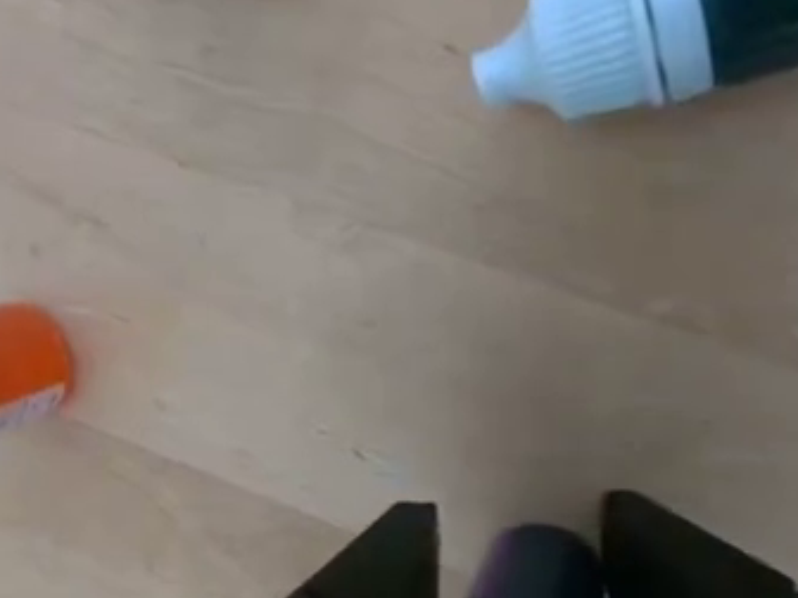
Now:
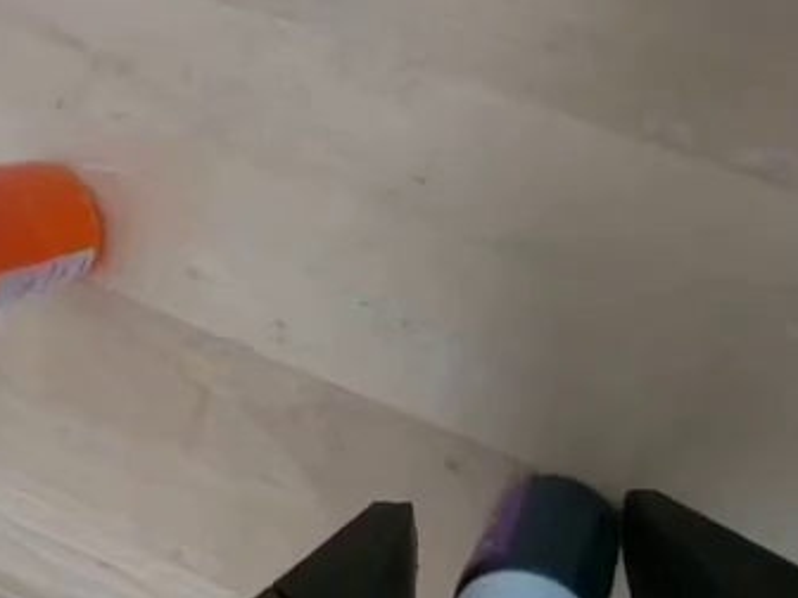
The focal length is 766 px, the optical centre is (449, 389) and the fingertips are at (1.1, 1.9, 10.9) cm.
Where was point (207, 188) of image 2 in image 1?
[174, 329]
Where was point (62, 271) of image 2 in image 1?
[33, 407]
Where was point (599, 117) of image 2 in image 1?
[532, 272]
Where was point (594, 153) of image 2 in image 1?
[530, 303]
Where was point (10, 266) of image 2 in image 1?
out of view
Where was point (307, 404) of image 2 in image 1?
[270, 529]
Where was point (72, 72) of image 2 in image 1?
[47, 225]
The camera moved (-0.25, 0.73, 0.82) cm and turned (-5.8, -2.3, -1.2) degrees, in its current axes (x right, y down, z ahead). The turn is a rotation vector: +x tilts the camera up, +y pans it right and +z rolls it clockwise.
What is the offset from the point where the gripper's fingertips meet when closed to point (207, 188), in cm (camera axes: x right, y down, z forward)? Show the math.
Same point in image 1: (174, 329)
Lens distortion: small
With the camera's turn undone = (174, 329) rotated by (5.8, 2.3, 1.2) degrees = (207, 246)
Parallax in y = 246 - 188 = 58 px
Pixels from centre = 246 - 389 = -143 px
Depth = (focal length · move down - pixels from centre · move ahead) / parallax = (766 · 0.73 - (-143) · 0.82) / 58 = (559.18 - (-117.26)) / 58 = 676.44 / 58 = 11.7 cm
Right of the camera = (x - centre x) · depth / focal length = (207 - 449) · 11.7 / 766 = -3.7 cm
Down from the camera = (y - centre y) · depth / focal length = (188 - 389) · 11.7 / 766 = -3.1 cm
Offset = (right, down, depth) - fingertips = (-3.7, -3.1, 11.7) - (1.1, 1.9, 10.9) = (-4.8, -5.0, 0.8) cm
Would closing now pinch that exact spot? no
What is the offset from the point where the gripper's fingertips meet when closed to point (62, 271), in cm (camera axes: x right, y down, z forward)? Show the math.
Same point in image 1: (33, 407)
Lens distortion: small
With the camera's turn undone = (33, 407) rotated by (5.8, 2.3, 1.2) degrees = (71, 321)
Parallax in y = 321 - 271 = 50 px
Pixels from centre = 321 - 389 = -68 px
Depth = (focal length · move down - pixels from centre · move ahead) / parallax = (766 · 0.73 - (-68) · 0.82) / 50 = (559.18 - (-55.76)) / 50 = 614.94 / 50 = 12.3 cm
Right of the camera = (x - centre x) · depth / focal length = (62 - 449) · 12.3 / 766 = -6.2 cm
Down from the camera = (y - centre y) · depth / focal length = (271 - 389) · 12.3 / 766 = -1.9 cm
Offset = (right, down, depth) - fingertips = (-6.2, -1.9, 12.3) - (1.1, 1.9, 10.9) = (-7.3, -3.8, 1.4) cm
Would closing now pinch that exact spot? no
